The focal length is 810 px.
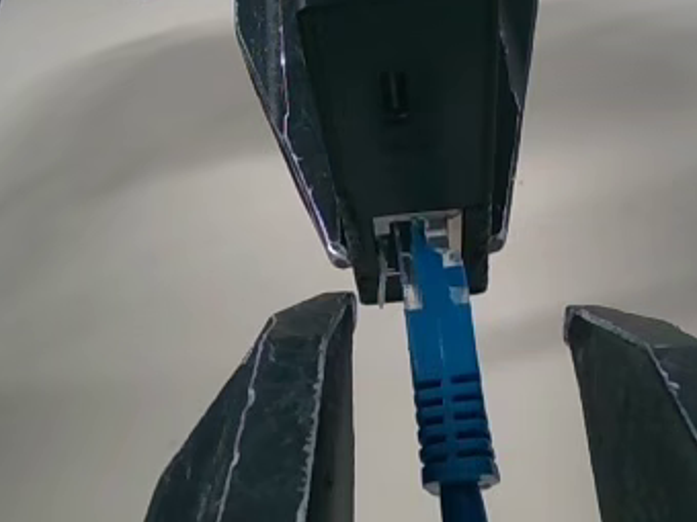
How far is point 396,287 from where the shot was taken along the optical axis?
11.9 cm

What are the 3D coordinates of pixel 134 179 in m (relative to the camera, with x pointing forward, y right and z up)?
(0.308, -0.079, 0.031)

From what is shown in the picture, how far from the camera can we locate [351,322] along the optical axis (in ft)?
0.299

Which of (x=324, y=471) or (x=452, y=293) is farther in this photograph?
(x=452, y=293)

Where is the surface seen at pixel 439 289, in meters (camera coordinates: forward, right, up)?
(0.112, 0.013, -0.004)

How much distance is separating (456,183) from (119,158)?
23.8 cm

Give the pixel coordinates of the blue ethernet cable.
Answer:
(452,410)

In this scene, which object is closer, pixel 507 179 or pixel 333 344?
pixel 333 344

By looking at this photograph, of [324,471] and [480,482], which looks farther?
[480,482]

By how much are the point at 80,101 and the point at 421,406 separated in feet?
0.932

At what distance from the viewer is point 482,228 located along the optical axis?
0.110 meters

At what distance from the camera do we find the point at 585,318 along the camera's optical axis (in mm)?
94

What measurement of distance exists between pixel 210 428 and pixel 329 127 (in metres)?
0.040

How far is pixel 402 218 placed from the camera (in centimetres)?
10.8

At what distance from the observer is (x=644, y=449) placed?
75 mm

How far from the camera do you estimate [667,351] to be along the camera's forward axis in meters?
0.076

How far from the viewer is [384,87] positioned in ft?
0.295
